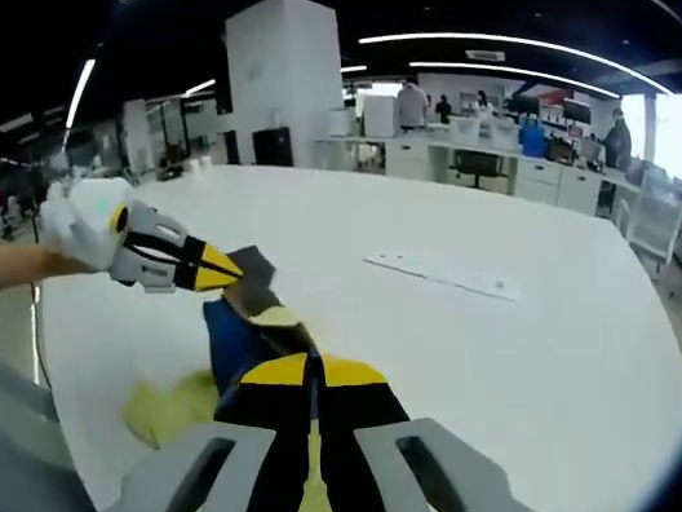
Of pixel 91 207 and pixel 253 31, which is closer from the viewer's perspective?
pixel 91 207

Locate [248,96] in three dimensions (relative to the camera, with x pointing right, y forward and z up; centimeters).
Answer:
(-107.9, 273.8, 190.9)

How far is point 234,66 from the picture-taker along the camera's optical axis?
2610mm

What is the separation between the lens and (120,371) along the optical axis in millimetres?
263

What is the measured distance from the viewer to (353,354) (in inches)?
12.62

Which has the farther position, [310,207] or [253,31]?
[253,31]

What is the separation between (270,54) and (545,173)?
2.93 metres

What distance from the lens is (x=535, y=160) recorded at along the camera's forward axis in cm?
162.7

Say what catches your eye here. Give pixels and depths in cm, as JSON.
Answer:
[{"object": "thin flat white strip", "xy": [443, 274], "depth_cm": 46.0}, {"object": "garment", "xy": [233, 329], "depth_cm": 35.0}, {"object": "table", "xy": [527, 352], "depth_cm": 28.8}, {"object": "white pillar", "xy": [286, 87], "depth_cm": 247.0}, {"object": "yellow-green cloth", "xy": [165, 410], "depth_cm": 22.8}]

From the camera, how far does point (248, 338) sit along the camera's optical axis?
0.33 metres

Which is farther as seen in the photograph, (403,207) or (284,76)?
(284,76)

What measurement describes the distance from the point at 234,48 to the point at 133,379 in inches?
143.74

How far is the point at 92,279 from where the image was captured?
45.0 cm

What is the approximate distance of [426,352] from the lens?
319 mm

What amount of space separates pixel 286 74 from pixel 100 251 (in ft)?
9.75

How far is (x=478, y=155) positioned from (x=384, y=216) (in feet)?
8.72

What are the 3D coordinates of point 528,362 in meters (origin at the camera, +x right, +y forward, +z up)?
(0.246, 0.273, -0.141)

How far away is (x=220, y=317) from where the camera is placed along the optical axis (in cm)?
37.1
